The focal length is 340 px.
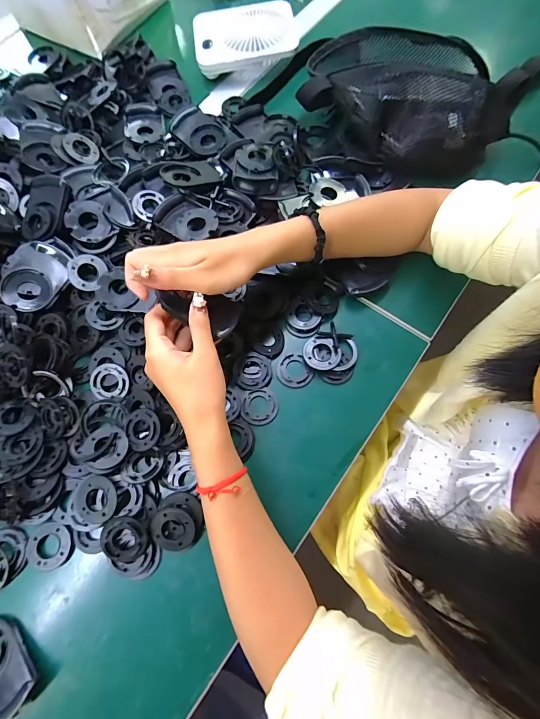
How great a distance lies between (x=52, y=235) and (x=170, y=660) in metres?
0.480

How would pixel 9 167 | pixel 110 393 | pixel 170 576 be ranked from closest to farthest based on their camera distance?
pixel 170 576 → pixel 110 393 → pixel 9 167

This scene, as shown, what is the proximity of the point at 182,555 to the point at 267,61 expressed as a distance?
70.7 cm

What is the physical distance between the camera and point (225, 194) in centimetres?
45.1

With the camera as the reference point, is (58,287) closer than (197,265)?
No

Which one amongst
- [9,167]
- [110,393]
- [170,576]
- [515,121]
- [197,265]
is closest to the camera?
[197,265]

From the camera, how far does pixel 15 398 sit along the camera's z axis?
1.276 ft

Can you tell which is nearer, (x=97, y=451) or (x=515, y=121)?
(x=97, y=451)

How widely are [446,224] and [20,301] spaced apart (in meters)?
0.485

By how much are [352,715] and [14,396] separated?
17.13 inches

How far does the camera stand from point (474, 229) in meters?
0.333

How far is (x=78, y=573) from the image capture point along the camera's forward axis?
34.5cm

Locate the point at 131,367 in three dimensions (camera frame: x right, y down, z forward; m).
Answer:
(-0.159, 0.009, 0.387)

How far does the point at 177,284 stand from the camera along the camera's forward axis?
30.0cm

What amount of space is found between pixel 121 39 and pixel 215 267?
1.920ft

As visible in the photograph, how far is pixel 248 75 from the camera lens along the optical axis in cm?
54.9

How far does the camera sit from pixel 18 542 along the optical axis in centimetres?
34.9

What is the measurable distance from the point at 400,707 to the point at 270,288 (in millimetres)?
377

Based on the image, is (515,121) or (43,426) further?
(515,121)

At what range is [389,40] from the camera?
1.464ft

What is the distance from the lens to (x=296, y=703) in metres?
0.250

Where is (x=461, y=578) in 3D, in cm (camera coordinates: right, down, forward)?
(14.3, 16.3, 25.0)

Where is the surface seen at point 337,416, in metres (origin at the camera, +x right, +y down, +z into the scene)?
(0.077, 0.065, 0.387)
